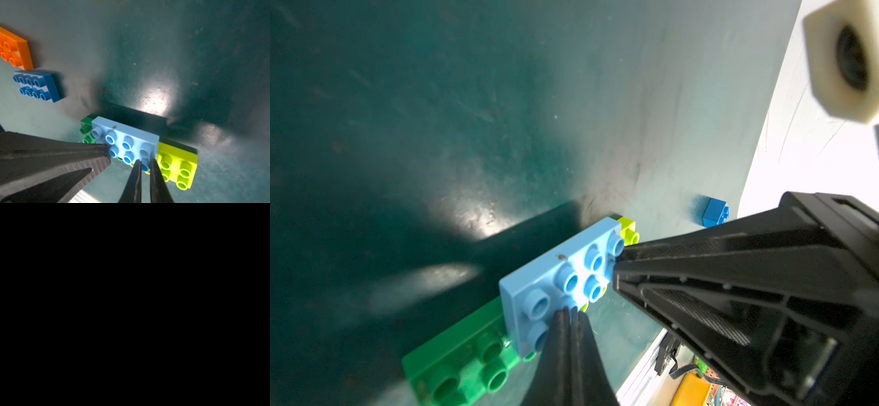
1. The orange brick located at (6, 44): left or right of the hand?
left
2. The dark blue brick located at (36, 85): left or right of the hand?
left
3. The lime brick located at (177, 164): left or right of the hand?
right
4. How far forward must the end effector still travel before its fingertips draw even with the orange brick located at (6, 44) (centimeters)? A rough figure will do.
8
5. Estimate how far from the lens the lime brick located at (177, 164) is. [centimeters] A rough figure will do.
10
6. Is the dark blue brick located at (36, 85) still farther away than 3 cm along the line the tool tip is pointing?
Yes
